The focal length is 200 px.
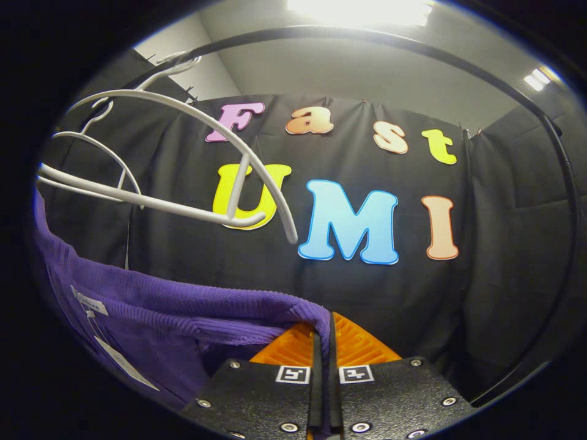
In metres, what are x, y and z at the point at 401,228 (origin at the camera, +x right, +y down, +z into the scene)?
(0.401, 0.034, 0.655)

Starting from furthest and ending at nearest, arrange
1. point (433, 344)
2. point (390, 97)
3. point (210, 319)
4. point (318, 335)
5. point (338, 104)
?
point (390, 97)
point (338, 104)
point (433, 344)
point (210, 319)
point (318, 335)

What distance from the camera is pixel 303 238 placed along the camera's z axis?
0.672 meters

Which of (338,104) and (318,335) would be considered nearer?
(318,335)

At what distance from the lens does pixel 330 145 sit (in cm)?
79.2

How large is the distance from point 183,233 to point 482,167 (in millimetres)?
1406

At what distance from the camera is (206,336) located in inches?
4.58

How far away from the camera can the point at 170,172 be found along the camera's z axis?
0.817 m

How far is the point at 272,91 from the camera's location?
1979 mm

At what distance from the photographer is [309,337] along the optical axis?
0.305ft

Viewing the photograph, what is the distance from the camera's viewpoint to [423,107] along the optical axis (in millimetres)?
1628

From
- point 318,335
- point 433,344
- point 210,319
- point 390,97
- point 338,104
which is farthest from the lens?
point 390,97

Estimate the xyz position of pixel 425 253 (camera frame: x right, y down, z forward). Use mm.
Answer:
(503, 149, 621)

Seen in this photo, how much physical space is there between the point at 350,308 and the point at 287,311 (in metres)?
0.579

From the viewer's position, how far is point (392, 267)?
2.027 feet

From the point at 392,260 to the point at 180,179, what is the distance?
100.6cm

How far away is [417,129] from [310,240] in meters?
0.871

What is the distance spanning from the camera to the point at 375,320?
57.2 cm

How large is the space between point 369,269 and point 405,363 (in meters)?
0.621

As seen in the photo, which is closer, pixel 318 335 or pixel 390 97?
pixel 318 335

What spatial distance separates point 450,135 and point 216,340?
132.3 cm

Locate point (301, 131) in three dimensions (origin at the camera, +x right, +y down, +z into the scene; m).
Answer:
(0.024, -0.476, 0.844)

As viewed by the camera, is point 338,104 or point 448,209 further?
point 338,104
